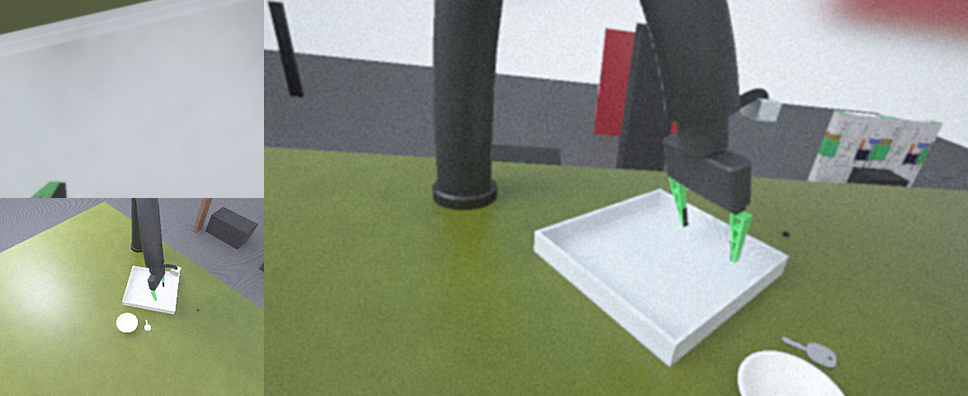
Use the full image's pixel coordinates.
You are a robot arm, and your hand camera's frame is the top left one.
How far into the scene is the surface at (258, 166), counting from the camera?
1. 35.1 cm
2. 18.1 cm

2. 18.1 cm

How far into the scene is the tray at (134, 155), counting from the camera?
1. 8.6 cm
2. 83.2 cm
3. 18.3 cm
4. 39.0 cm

3. 18.3 cm

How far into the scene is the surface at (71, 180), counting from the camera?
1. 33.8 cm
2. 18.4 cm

2. 18.4 cm

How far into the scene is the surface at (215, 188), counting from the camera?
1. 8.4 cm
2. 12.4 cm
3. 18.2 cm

3. 18.2 cm

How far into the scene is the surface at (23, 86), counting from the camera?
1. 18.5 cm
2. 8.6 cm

1. 18.5 cm

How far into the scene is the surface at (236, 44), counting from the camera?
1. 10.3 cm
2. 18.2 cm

2. 18.2 cm

